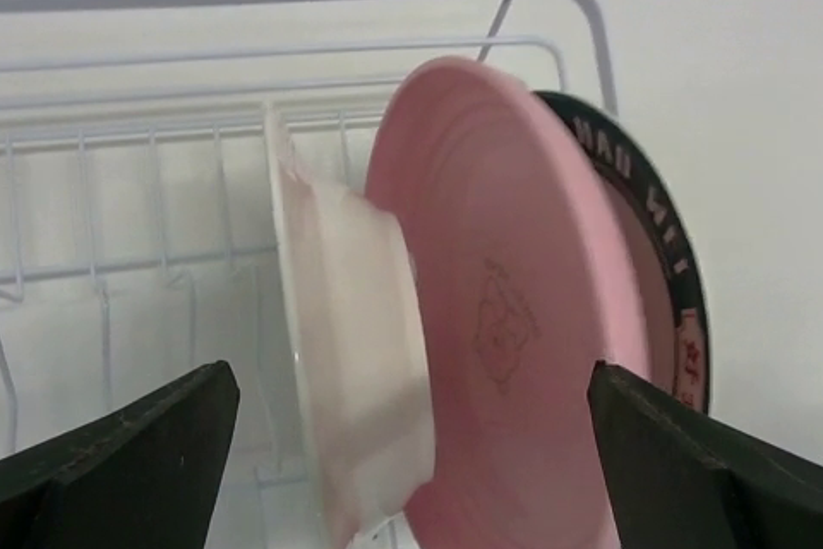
Operator: To put the dark-rimmed plate located at column 671, row 268 where the white bowl located at column 335, row 345 is, should it go right or left in the photo?
Robot: left
Operator: Someone wants to drag the pink plate located at column 511, row 345 to the dark-rimmed plate located at column 671, row 268. Do they drag it right or left in the picture?
Robot: right
